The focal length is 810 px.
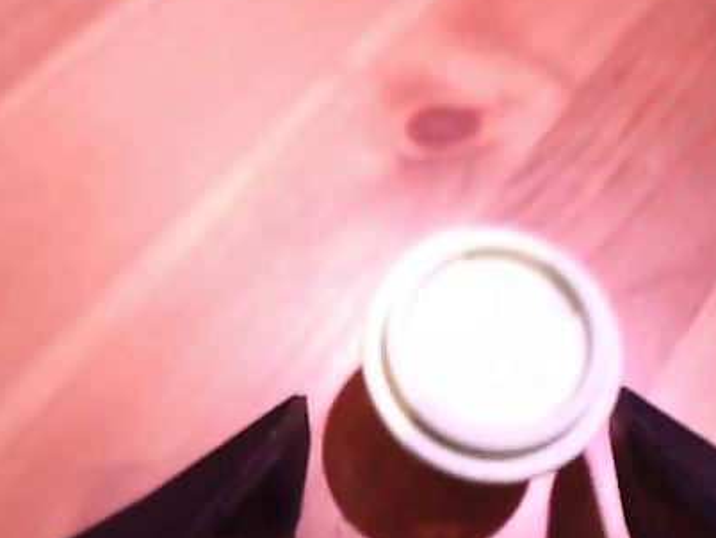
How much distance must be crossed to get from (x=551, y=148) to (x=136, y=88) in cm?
8.8

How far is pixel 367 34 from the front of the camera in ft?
0.58

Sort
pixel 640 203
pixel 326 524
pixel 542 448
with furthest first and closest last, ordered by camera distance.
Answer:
pixel 640 203 → pixel 326 524 → pixel 542 448

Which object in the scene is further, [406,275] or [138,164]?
[138,164]

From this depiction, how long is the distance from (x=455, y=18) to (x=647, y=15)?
0.148 feet

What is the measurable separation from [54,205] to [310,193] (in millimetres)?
49

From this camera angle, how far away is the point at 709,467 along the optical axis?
99 millimetres

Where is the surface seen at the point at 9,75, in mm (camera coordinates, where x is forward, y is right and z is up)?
(171, -71, 40)

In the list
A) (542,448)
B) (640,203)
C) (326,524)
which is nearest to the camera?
(542,448)

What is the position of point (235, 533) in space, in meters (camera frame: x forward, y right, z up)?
(0.103, -0.015, -0.032)

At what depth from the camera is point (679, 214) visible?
162mm

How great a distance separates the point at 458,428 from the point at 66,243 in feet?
0.29

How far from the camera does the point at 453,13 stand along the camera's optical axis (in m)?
0.18

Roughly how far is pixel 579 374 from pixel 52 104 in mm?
120

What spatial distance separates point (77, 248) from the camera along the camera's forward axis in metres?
0.16

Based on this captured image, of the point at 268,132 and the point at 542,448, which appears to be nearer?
the point at 542,448

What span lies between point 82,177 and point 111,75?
0.02 metres

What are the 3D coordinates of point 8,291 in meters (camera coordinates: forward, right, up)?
(0.154, -0.063, -0.004)

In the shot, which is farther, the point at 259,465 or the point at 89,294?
the point at 89,294

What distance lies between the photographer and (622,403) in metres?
0.12

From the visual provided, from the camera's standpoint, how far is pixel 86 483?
0.14 m

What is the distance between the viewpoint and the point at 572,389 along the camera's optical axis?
0.357ft

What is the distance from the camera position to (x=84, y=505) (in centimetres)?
14.0
